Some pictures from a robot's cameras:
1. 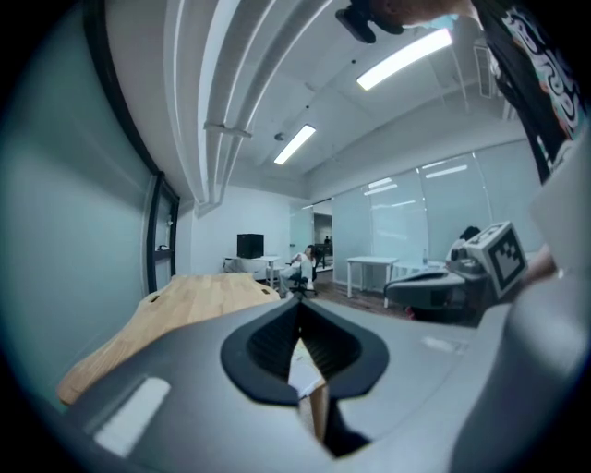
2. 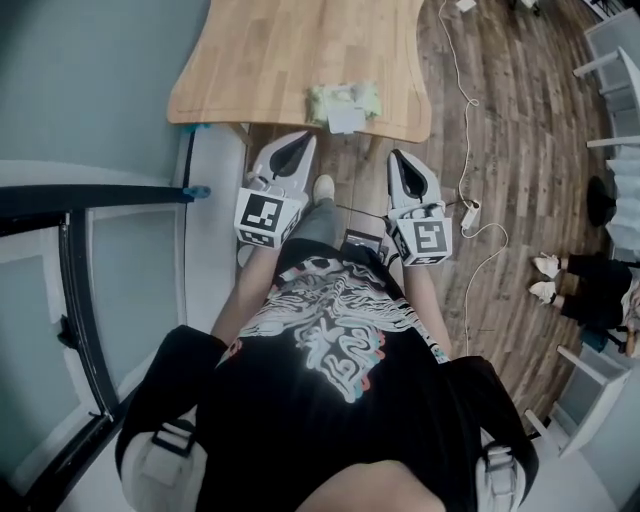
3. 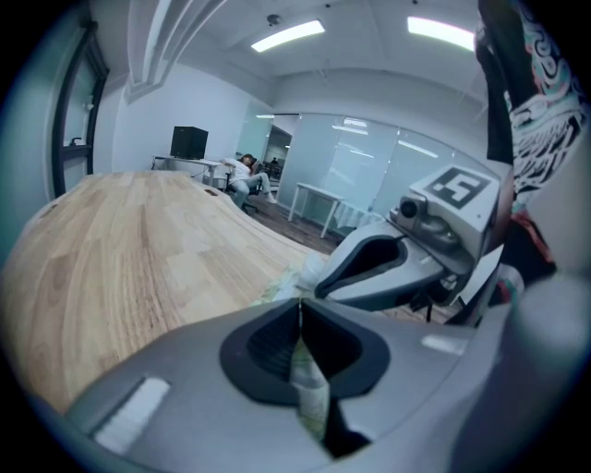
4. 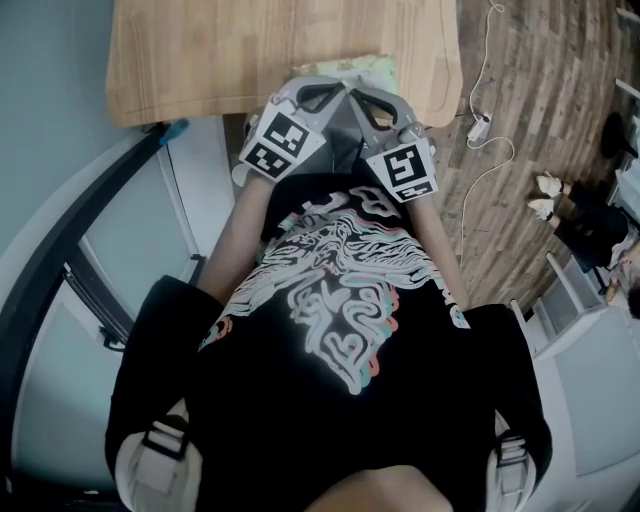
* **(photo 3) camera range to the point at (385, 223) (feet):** 0.5
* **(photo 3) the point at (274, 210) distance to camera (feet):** 10.7
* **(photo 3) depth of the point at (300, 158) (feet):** 10.2
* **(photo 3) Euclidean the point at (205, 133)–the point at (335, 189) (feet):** 8.7
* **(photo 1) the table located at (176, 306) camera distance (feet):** 1.7
